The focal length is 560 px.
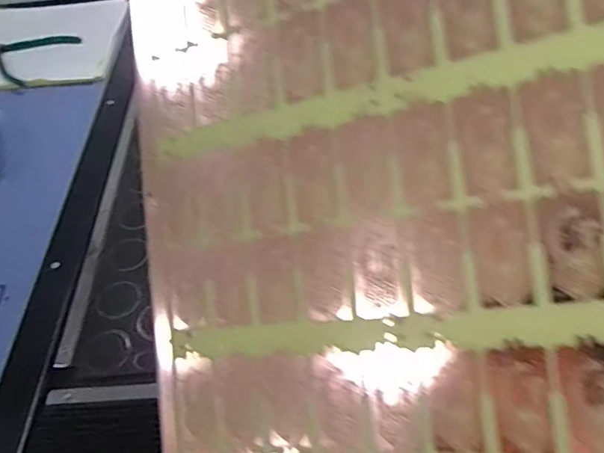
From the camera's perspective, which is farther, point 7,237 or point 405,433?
point 7,237

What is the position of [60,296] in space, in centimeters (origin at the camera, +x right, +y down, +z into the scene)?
(-22.9, 6.7, 53.7)

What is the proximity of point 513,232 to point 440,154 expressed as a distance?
0.043 meters

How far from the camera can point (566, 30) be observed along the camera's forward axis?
0.712 feet

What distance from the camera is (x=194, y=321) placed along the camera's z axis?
11.39 inches

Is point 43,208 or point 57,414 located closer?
point 57,414

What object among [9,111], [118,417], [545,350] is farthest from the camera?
[9,111]

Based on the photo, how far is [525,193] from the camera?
0.221m

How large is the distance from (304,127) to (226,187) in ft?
0.172

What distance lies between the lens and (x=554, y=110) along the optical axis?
218mm

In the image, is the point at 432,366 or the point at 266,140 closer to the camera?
the point at 432,366

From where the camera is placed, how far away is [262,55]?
281 millimetres

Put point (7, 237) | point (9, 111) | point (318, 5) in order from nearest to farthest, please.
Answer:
point (318, 5) < point (7, 237) < point (9, 111)

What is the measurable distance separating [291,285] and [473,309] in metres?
0.086

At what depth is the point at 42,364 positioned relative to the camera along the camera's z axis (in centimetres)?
48.4

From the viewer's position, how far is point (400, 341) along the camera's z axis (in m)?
0.243

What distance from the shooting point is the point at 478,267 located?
0.228 meters

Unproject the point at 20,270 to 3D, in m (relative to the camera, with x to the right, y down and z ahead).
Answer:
(-0.277, 0.044, 0.556)

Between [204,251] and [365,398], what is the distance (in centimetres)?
11.0

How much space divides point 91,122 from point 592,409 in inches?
27.34

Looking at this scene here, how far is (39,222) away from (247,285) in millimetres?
407

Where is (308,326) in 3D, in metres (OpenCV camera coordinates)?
(0.003, 0.047, 0.264)

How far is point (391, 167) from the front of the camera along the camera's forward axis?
0.803ft
